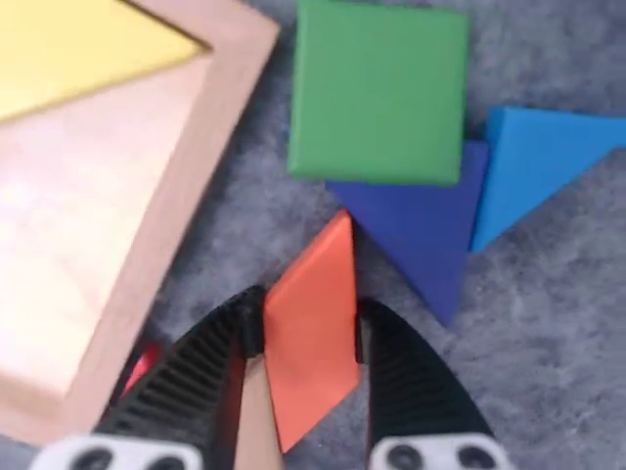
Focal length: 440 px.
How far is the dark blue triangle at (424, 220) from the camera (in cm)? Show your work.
Actual size ≈ 3.2 cm
Edge pixels: (386, 254), (487, 167)
Size in pixels = sqrt((487 - 386)^2 + (254 - 167)^2) = 133 px
Depth = focal length * actual size / size in pixels = 440 * 3.2 / 133 = 10.6 cm
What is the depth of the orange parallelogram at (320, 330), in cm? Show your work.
Actual size ≈ 2.4 cm
Edge pixels: (263, 333), (356, 329)
Size in pixels = sqrt((356 - 263)^2 + (333 - 329)^2) = 93 px
Depth = focal length * actual size / size in pixels = 440 * 2.4 / 93 = 11.4 cm
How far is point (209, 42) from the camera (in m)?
0.10
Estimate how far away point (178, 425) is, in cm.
7.9
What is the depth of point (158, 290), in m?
0.12
